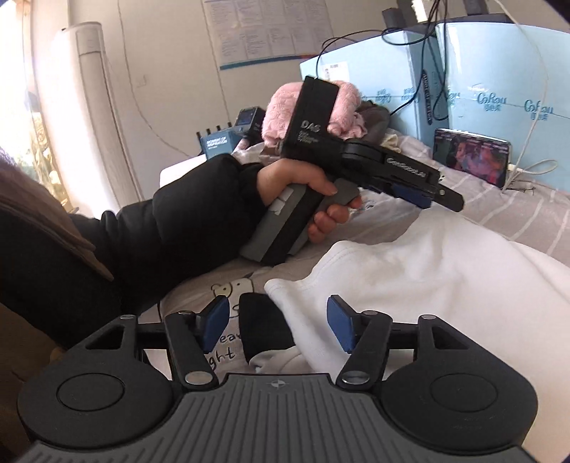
**How far away does the surface at (x=344, y=19) sit from the point where this was shot, in m? Use a full sentence.**
Seen from the camera, the surface at (x=344, y=19) lies at a depth of 2.001 metres.

**Can you tell how far the white cloth at (x=428, y=285) is from the camera, in m? Use a full sentence.**
The white cloth at (x=428, y=285) appears at a camera distance of 0.166 metres.

**What distance is there between the surface at (x=361, y=88) and the phone at (x=470, y=155), in m? Use a full sentence.**
The segment joining the surface at (x=361, y=88) and the phone at (x=470, y=155) has a length of 0.337 metres.

**What's the distance to the phone at (x=470, y=155) from the camera position, in m? Use a full sentence.**
Measured from the camera, the phone at (x=470, y=155) is 0.333 metres away.

**Is it the surface at (x=478, y=169) or the surface at (x=361, y=88) that's farther from the camera? Use a full sentence.**
Between the surface at (x=478, y=169) and the surface at (x=361, y=88), the object deeper in the scene is the surface at (x=361, y=88).

